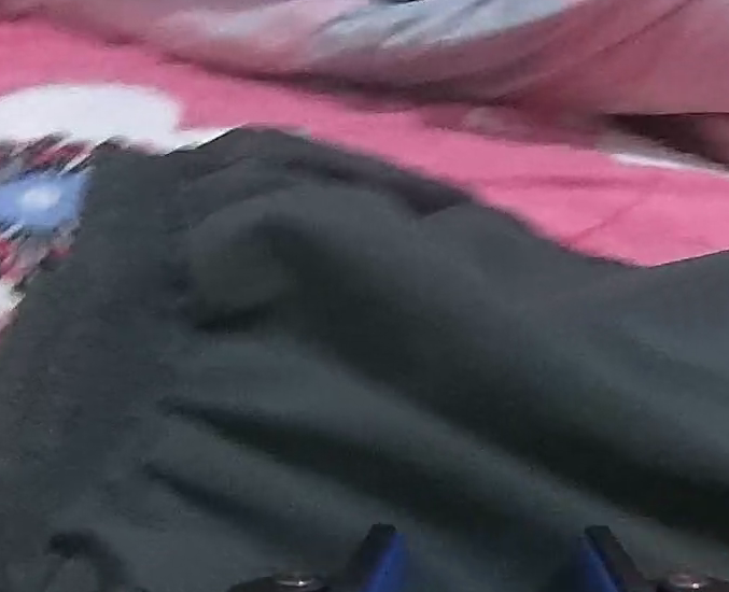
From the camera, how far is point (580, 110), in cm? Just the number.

46.9

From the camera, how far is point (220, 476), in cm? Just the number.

17.2

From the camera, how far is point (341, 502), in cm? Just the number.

17.2

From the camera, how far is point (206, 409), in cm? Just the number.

19.0

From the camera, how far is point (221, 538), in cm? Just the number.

16.0

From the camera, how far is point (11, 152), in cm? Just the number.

33.0

